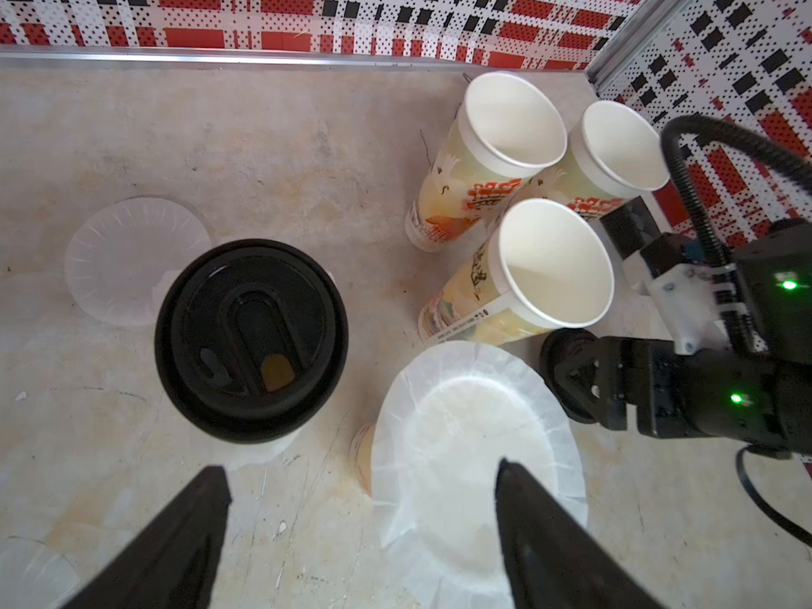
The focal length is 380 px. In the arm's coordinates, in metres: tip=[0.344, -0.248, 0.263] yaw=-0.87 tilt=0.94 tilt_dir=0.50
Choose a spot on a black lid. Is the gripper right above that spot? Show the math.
Black lid: pixel (251, 341)
Going straight down, the gripper lands at: (282, 469)
Gap right in the picture ≈ -0.033 m
Gap up in the picture ≈ 0.050 m
Picture right, in the arm's axes = (cos(yaw), sin(yaw)) = (cos(-0.87), sin(-0.87)) = (0.645, -0.764)
Picture up, in the arm's axes = (-sin(yaw), cos(yaw)) = (0.764, 0.645)
Move = gap right · picture right + gap up · picture up = -0.033 · (0.645, -0.764) + 0.050 · (0.764, 0.645) = (0.017, 0.057) m
Target = tip + move = (0.344, -0.248) + (0.017, 0.057) = (0.361, -0.191) m
Distance to move = √(0.017² + 0.057²) = 0.059 m
Lined up (within 0.02 m)? 0.059 ≥ 0.02, so no
